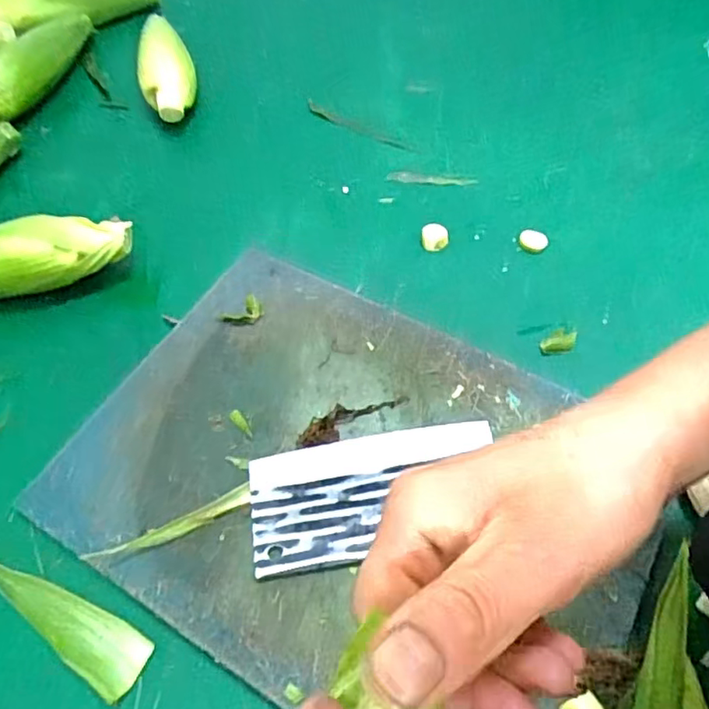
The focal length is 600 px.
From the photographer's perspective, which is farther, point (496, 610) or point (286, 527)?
point (286, 527)

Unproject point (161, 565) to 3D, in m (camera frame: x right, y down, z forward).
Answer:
(-0.141, 0.154, 0.441)

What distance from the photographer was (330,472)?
46.3 cm

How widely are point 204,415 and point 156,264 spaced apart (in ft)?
0.683

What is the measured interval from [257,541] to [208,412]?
0.121 metres

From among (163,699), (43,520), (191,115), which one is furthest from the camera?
(191,115)

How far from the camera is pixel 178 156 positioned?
718 millimetres

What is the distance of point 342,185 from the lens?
2.192ft

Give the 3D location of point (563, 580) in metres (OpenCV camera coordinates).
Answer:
(0.055, 0.059, 0.157)

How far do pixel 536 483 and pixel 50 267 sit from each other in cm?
53.6

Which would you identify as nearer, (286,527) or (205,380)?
(286,527)

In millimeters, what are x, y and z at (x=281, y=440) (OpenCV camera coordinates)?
(-60, 70, 490)

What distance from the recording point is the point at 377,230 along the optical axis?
64.0 centimetres

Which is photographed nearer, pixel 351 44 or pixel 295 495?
pixel 295 495

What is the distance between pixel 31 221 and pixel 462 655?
57.0 cm

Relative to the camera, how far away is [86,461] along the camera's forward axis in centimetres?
49.1

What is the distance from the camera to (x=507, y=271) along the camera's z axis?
0.597 meters

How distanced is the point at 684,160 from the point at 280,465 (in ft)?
1.899

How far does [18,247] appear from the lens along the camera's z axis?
1.823 ft

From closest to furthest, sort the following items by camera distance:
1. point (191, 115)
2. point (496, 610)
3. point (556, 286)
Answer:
point (496, 610)
point (556, 286)
point (191, 115)

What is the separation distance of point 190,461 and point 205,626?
0.126m

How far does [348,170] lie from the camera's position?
0.675 metres

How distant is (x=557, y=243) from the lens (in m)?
0.612
